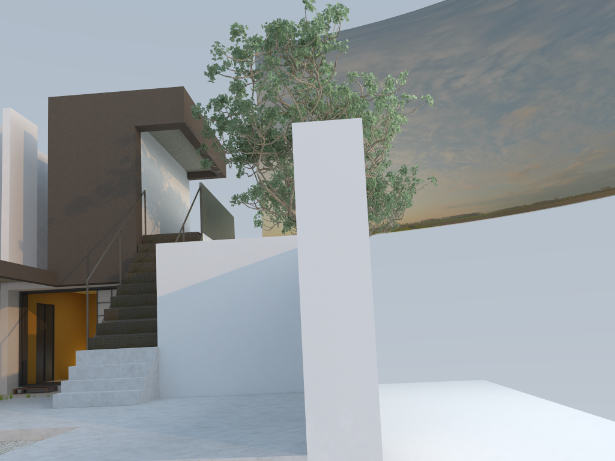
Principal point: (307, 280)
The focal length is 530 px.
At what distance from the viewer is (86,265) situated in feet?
33.1

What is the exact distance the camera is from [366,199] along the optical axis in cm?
359

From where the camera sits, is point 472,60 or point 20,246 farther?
point 472,60

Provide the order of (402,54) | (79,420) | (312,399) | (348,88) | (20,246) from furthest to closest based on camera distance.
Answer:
(402,54) → (20,246) → (348,88) → (79,420) → (312,399)

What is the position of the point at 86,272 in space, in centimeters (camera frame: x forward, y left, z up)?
(1009, 421, 16)

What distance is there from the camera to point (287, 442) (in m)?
3.92

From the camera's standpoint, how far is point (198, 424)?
4.95m

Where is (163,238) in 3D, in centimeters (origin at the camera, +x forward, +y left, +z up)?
(1030, 281, 82)

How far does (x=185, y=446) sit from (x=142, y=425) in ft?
4.40

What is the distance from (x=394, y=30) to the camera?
21633mm

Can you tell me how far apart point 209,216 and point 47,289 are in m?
3.59

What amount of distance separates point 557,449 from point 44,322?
408 inches

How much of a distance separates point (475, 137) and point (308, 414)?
18.5m

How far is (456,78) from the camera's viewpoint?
2032 cm

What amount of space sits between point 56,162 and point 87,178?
2.42 ft

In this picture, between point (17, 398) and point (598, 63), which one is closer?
point (17, 398)

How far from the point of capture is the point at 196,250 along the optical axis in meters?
7.78

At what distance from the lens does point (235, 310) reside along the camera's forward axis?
7644mm

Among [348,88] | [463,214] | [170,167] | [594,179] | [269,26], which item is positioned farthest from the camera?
[463,214]

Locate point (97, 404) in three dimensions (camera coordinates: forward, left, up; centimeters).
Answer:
(688, 272, -161)

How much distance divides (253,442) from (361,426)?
3.12 feet

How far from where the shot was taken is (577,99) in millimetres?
17595
